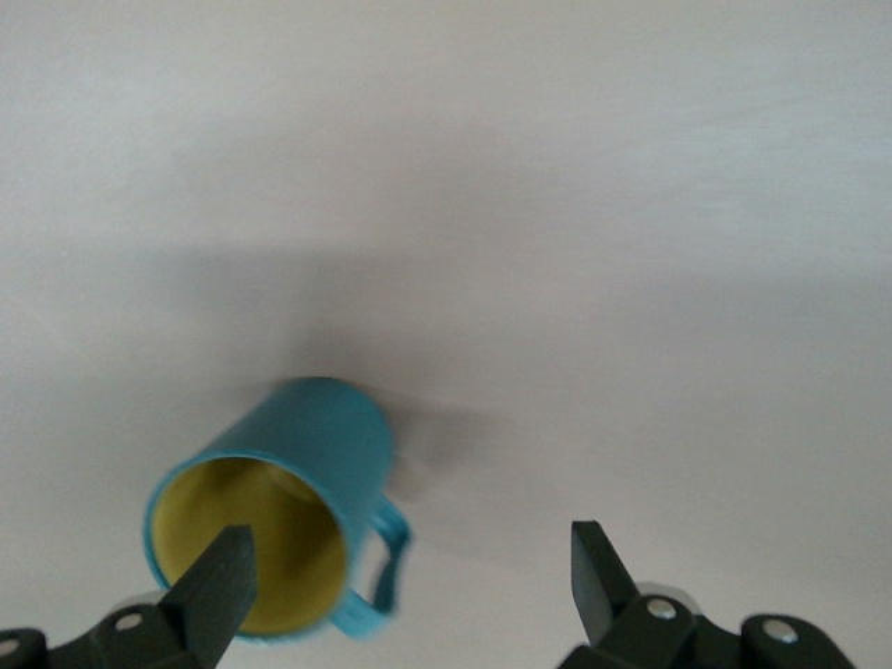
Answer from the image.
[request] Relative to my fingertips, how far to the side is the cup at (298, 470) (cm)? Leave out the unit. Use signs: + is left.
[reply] 4.3
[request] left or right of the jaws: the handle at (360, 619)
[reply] left
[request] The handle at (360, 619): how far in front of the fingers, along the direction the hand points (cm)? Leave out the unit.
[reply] 6.6
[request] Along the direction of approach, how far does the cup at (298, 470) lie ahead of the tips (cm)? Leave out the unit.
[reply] 3.0
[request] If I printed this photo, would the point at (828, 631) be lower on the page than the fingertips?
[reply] yes
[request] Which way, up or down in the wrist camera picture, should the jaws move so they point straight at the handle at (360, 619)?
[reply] down
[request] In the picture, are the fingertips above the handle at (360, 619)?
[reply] yes
